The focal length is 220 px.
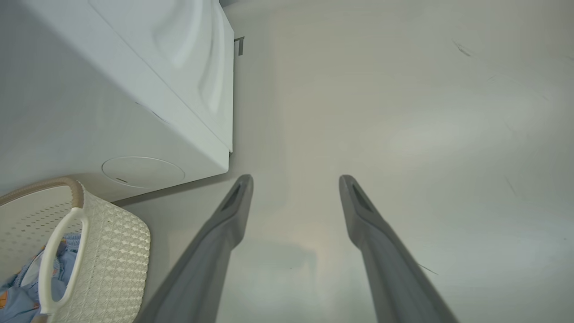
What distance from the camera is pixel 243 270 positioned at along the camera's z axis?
30.4 cm

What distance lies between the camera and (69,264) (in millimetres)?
374

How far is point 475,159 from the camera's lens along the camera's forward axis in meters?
0.286

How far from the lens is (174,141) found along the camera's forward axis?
270 mm

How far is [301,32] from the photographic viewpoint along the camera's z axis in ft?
1.747

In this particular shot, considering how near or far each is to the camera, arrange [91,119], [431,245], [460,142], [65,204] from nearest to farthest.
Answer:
[91,119] < [431,245] < [460,142] < [65,204]

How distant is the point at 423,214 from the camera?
0.890 feet

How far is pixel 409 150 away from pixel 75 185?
44.6 cm

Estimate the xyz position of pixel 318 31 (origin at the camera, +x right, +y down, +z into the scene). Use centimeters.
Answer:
(8.3, -35.3, 51.6)

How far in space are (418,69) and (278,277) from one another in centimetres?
41.7

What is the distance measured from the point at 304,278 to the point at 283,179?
151mm

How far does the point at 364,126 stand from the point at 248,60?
356 millimetres

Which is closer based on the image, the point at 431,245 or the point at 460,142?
the point at 431,245

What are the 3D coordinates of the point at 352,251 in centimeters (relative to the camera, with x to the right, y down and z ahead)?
(8.5, 9.0, 27.3)

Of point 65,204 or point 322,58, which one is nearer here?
point 65,204

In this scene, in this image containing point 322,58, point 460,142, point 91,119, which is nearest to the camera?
point 91,119

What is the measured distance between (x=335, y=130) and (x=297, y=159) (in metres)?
0.081

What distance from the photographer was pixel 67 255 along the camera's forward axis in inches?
14.89

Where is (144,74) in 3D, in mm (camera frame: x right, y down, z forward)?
(-141, -107, 221)

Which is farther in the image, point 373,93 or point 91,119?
point 373,93

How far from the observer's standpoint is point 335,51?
0.465 meters

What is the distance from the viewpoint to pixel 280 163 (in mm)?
371

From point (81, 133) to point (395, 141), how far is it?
0.404 meters
